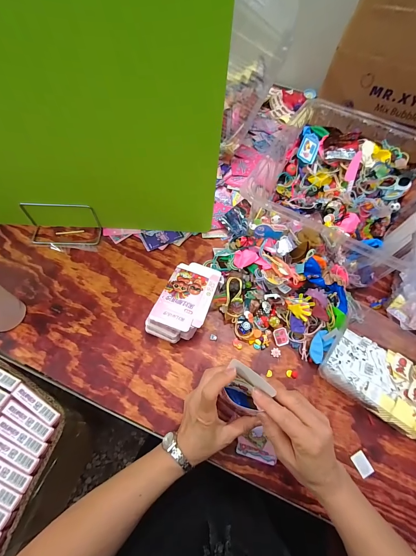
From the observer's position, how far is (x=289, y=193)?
0.654 metres

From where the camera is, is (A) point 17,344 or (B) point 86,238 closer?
(A) point 17,344

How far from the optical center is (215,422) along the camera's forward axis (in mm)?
329

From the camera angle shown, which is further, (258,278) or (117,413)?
(258,278)

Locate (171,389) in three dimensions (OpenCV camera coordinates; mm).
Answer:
(-65, 197, 453)

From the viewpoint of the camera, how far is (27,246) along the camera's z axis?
582mm

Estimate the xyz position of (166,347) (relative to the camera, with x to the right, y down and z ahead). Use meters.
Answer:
(-0.079, 0.132, 0.488)

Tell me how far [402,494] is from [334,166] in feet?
2.126

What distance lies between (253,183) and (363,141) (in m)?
0.270

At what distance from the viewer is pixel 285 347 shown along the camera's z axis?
50.0 centimetres

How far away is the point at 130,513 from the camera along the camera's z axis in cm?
30.0

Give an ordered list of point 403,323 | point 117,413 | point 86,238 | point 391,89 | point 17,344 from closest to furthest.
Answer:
point 117,413 < point 17,344 < point 403,323 < point 86,238 < point 391,89

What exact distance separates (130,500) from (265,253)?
0.452m

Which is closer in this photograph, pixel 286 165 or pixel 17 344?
pixel 17 344

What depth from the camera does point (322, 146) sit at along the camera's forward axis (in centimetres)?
65.6

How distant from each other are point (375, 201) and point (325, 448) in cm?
55.2

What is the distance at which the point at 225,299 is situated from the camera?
51.5 centimetres

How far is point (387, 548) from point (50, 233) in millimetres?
762

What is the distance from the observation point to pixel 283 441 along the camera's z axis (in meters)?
0.297

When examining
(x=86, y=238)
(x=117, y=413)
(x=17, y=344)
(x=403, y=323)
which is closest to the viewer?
(x=117, y=413)

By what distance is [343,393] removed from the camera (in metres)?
0.463

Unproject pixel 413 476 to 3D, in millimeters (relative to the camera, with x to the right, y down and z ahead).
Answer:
(328, 317, 403)

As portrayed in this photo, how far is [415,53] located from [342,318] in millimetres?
688
